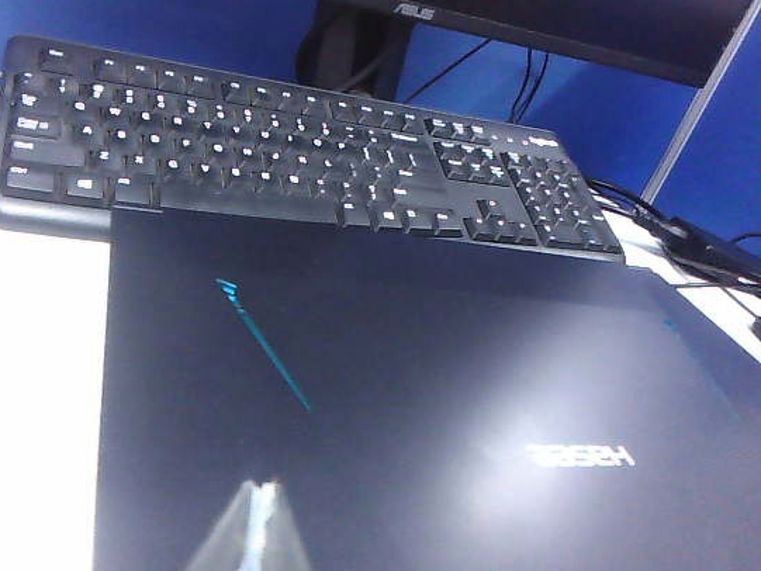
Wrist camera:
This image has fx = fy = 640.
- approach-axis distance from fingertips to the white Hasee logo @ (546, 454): 4.4 inches
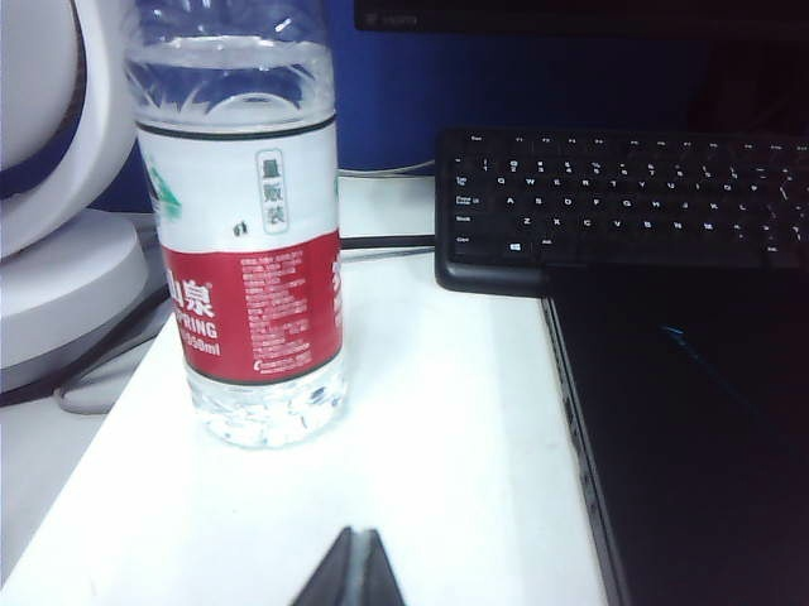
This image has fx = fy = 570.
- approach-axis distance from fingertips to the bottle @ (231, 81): 4.2 inches
